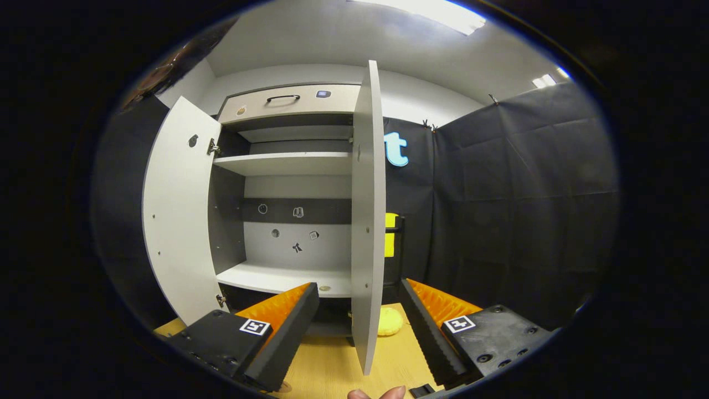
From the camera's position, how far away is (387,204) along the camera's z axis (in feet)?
3.614

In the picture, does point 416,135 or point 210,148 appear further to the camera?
point 416,135

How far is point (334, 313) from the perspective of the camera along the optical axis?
62.1 centimetres

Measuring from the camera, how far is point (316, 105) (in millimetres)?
460

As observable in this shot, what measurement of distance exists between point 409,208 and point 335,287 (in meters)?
0.792

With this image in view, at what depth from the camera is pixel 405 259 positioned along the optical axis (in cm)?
111.3

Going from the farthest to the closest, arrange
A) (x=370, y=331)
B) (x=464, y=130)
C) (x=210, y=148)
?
1. (x=464, y=130)
2. (x=210, y=148)
3. (x=370, y=331)

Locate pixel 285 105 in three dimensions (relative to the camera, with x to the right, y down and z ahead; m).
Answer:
(-0.220, -0.352, 0.448)

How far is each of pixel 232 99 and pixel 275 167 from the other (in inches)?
14.20

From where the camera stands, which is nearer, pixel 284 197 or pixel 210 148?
pixel 210 148

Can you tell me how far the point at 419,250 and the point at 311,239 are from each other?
0.758 metres

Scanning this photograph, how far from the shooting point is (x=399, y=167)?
1132 mm

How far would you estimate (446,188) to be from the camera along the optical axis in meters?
1.065

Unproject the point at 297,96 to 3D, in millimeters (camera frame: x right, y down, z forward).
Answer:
(-182, -382, 444)

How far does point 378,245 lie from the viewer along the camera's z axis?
212mm

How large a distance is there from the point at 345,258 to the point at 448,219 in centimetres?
71.2

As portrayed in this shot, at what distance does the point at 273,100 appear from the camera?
44.3 centimetres

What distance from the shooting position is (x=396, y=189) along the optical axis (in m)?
1.119

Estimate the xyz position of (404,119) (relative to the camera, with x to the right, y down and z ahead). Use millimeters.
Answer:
(388, -766, 1243)

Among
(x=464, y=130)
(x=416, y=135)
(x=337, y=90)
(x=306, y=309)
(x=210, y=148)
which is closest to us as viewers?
(x=306, y=309)

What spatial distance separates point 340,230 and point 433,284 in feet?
2.764

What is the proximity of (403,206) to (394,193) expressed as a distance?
0.111 meters

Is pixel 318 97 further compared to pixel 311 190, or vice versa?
pixel 311 190
